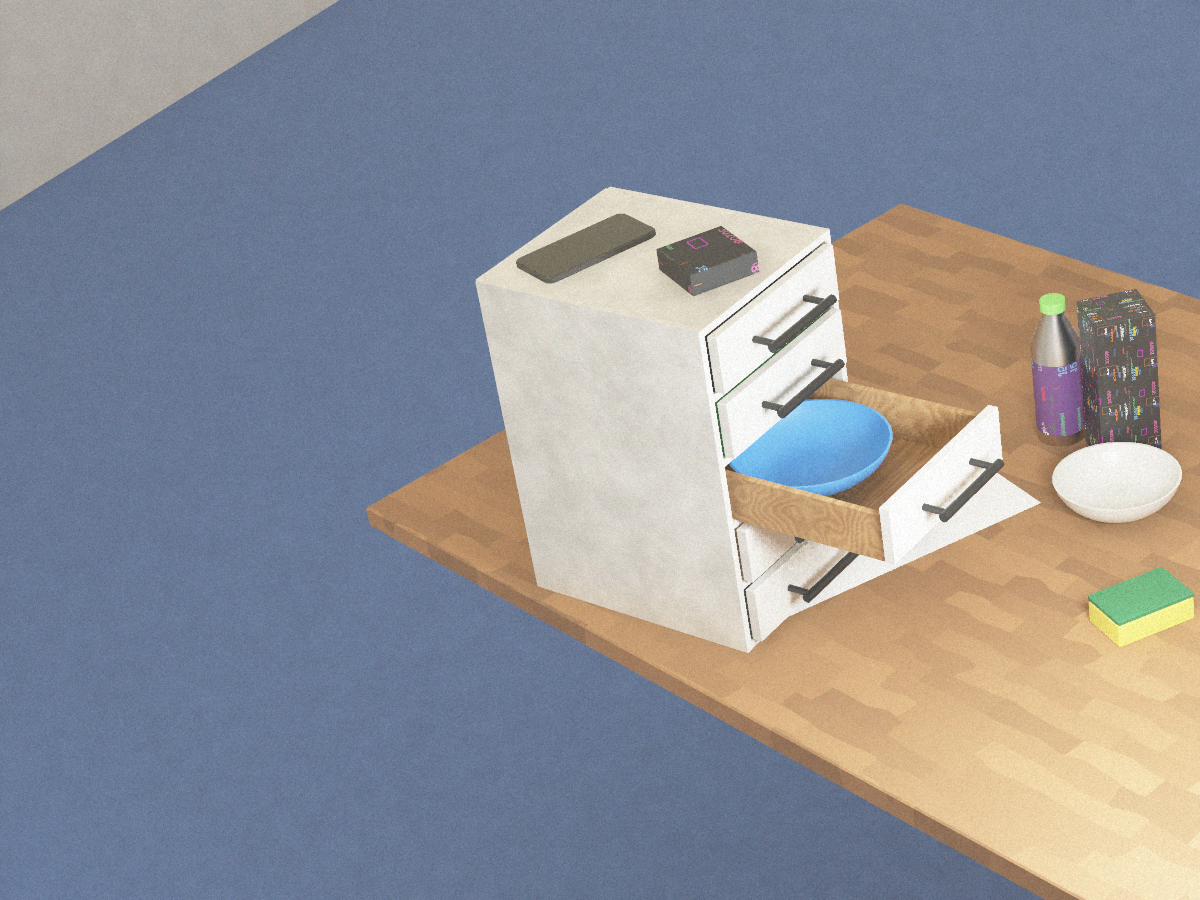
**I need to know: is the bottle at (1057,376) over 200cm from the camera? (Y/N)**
Y

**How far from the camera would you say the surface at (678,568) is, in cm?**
281

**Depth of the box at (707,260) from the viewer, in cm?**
268

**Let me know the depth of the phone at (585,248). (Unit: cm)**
279

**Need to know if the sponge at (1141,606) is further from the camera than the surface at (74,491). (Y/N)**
N

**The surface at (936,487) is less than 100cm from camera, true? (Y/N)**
N

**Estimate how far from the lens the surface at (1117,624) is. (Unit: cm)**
270

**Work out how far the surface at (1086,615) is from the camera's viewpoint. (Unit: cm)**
278

